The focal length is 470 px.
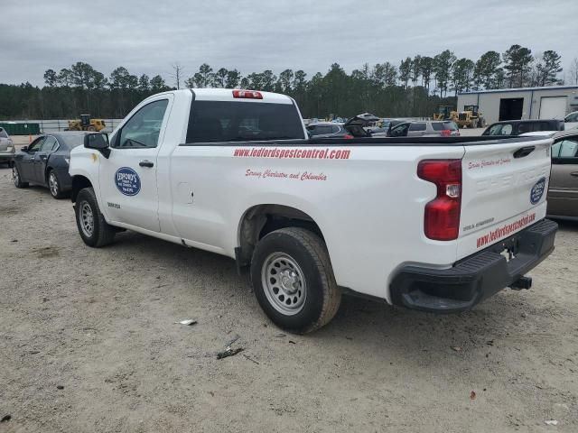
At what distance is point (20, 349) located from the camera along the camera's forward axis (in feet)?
12.3

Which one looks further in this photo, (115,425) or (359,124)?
(359,124)

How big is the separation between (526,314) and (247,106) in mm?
3550

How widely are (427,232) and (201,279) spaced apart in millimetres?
3181

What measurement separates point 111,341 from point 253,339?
117 cm

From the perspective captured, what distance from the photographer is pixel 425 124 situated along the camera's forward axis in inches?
957

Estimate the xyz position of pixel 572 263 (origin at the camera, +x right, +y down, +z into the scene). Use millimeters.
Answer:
(3444, 577, 5715)

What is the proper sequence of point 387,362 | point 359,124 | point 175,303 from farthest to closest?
1. point 359,124
2. point 175,303
3. point 387,362

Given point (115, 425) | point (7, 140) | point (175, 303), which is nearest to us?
point (115, 425)

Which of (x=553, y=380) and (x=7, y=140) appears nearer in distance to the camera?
(x=553, y=380)

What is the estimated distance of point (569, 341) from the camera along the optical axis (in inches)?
149

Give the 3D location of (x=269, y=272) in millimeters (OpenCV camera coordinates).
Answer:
(-165, 479, 3990)

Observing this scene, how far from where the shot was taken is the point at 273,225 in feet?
14.2

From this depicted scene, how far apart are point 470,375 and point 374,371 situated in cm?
67

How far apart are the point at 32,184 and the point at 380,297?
13.3 m

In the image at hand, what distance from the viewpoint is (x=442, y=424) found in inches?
110

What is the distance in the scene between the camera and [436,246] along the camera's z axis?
286 centimetres

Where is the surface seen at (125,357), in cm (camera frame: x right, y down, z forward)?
(-126, 109, 362)

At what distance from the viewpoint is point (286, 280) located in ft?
12.7

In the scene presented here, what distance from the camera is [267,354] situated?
3637 millimetres

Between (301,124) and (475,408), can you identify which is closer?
(475,408)

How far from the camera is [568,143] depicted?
7293 millimetres

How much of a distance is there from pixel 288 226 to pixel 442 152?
5.58 feet
